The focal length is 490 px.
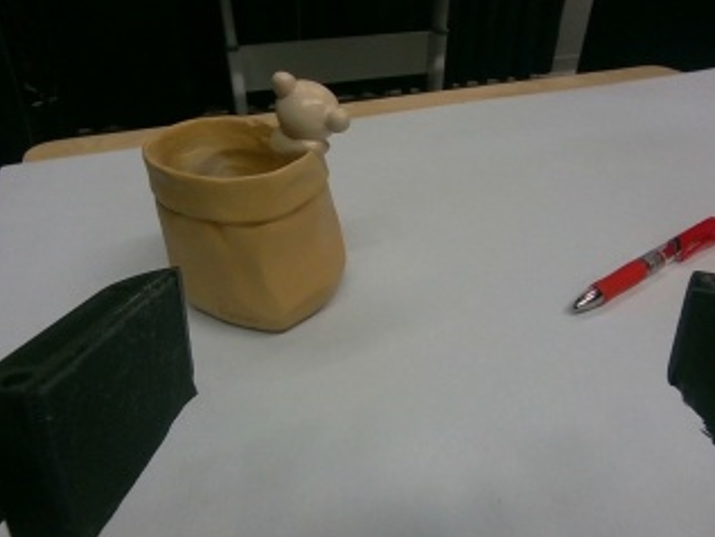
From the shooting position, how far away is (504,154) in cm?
39.2

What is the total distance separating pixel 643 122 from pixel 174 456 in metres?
0.48

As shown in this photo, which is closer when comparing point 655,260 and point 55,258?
point 655,260

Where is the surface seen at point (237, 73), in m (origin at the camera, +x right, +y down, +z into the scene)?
(-0.401, -0.658, 1.671)

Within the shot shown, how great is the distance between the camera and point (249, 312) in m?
0.22

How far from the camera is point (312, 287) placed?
0.23 m

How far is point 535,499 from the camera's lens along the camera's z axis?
6.51 inches

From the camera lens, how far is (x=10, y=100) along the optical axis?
117.0 cm

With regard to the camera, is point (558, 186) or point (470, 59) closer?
point (558, 186)

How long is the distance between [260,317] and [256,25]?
1744 millimetres

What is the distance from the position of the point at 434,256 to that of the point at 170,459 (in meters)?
0.17

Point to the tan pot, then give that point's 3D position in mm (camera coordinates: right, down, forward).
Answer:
[242,229], at (-46, -16, 199)

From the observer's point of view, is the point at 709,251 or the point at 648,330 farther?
the point at 709,251

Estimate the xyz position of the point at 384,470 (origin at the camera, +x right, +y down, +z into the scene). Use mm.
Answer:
(10, 73, 175)

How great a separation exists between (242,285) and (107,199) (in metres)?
0.18

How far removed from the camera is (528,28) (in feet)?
7.43

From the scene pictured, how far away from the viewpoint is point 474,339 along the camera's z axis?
22.7cm

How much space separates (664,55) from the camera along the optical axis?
1.05 m
